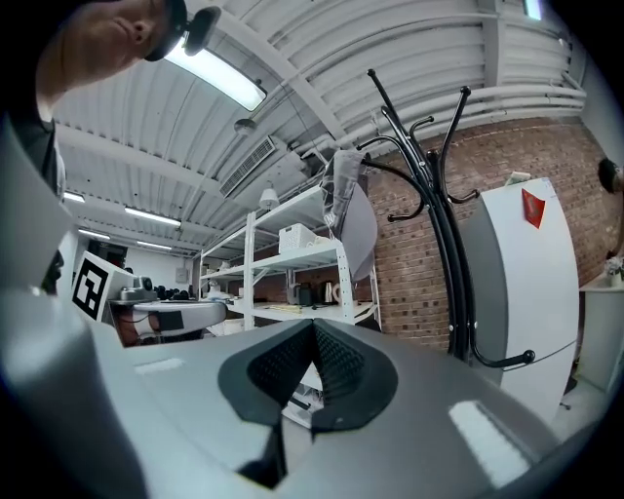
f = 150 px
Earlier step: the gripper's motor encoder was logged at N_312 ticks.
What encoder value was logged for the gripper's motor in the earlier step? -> The gripper's motor encoder was logged at N_312 ticks.
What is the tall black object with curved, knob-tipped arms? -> It is a coat stand.
From this vantage point, how far off is the rack @ (444,245)? [m] -> 0.22 metres
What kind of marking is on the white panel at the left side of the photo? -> A black-and-white square marker pattern
Which is further into the scene, the spot at (252,175) or the spot at (422,312)? -> The spot at (252,175)
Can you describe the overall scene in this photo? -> This is a fisheye view of an indoor workspace with a white ribbed ceiling, bright strip lights and a brick wall. Shelving, a coat stand and a pale cabinet stand in front of the camera, with the dark jaws of a gripper at the bottom. Part of a person's face shows at the upper left.
Tell me the distance from the viewpoint to the spot at (331,284). [m] -> 1.32 metres
which one is more distant the spot at (214,217) or the spot at (251,277) -> The spot at (214,217)
